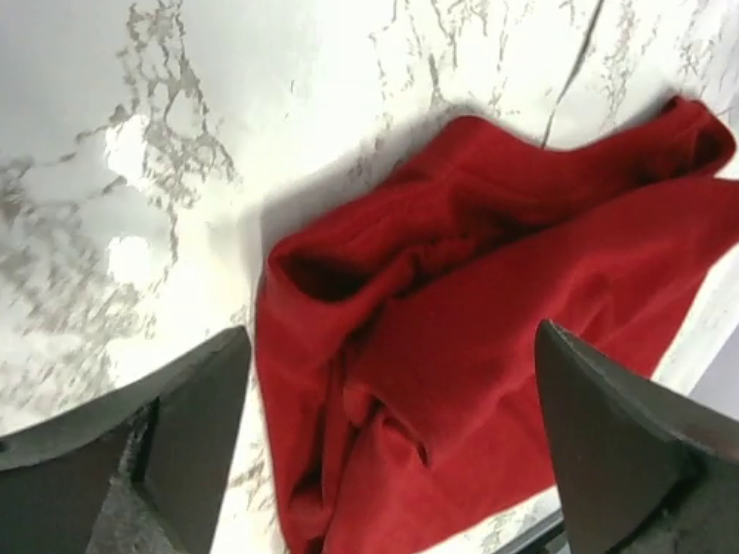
(1) Looking at this photo, what's the depth of the spot at pixel [336, 443], in inches?
Solution: 8.9 inches
(2) What is the depth value of the spot at pixel [680, 430], in inches?
Solution: 3.0 inches
(3) Say the depth of the spot at pixel [569, 136]. (Unit: inches)
Solution: 9.4 inches
